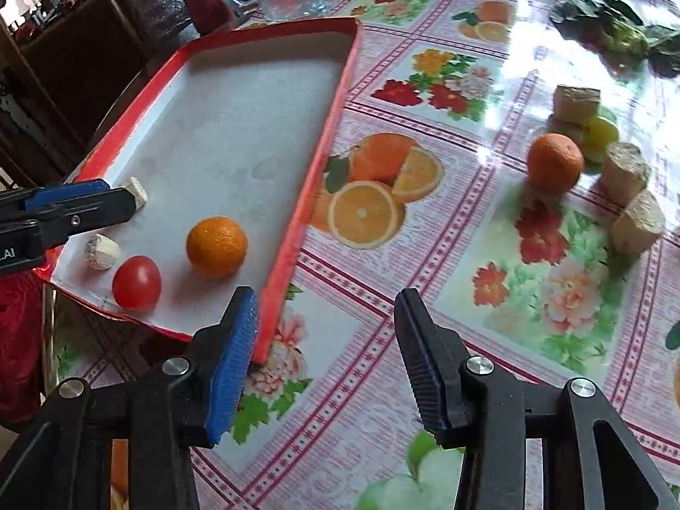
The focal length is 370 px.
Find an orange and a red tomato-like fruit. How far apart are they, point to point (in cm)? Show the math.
Orange: pixel (217, 244), depth ≈ 18.8 cm
Red tomato-like fruit: pixel (137, 282), depth ≈ 18.5 cm
Gap across the image ≈ 5.4 cm
Depth gap = 18.8 - 18.5 = 0.3 cm
Total distance = √(gap across the image² + depth gap²) = √(5.4² + 0.3²) = 5.4 cm
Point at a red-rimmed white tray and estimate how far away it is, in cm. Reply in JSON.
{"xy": [230, 132], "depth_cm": 28.9}
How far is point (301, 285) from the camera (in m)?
0.19
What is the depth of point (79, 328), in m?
0.20
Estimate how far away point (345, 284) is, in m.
0.19
